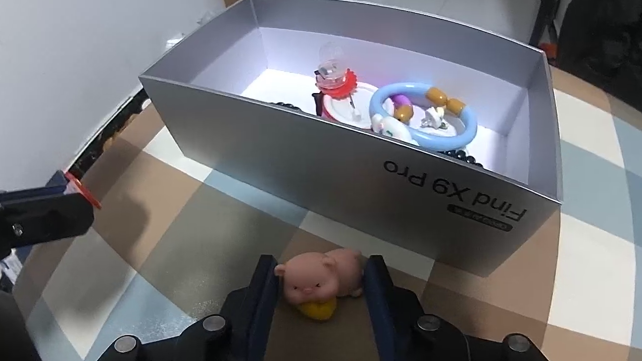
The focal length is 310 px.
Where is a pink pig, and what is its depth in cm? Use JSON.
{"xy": [313, 276], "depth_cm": 10.3}
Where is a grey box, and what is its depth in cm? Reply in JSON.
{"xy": [458, 213], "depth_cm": 9.2}
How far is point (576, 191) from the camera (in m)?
0.13
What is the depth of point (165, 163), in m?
0.17
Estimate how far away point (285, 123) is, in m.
0.10
